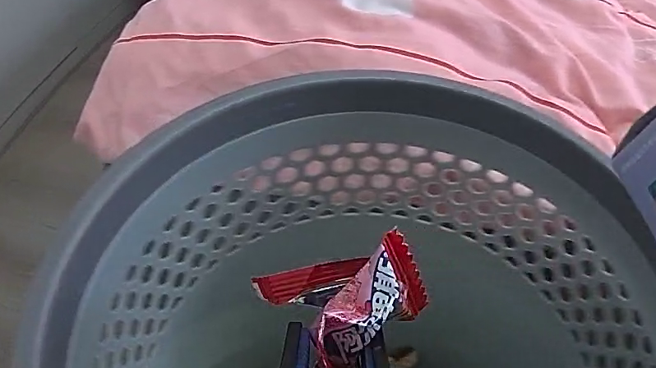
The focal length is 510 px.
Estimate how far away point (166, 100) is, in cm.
45.3
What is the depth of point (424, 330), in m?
0.345
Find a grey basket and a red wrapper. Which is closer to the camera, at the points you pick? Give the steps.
Grey basket: at (559, 342), depth ≈ 25.5 cm
Red wrapper: at (371, 290), depth ≈ 11.5 cm
Depths: 11.5 < 25.5
Answer: red wrapper
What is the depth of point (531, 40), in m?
0.433
